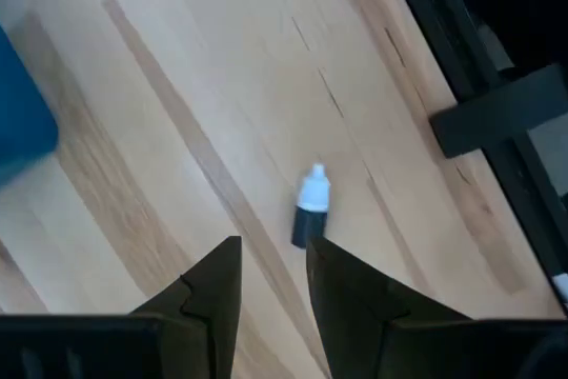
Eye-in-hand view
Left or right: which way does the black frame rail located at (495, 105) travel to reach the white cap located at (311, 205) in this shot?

left

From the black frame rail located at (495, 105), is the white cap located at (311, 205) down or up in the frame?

down

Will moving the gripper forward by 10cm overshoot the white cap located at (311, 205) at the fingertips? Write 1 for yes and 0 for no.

1

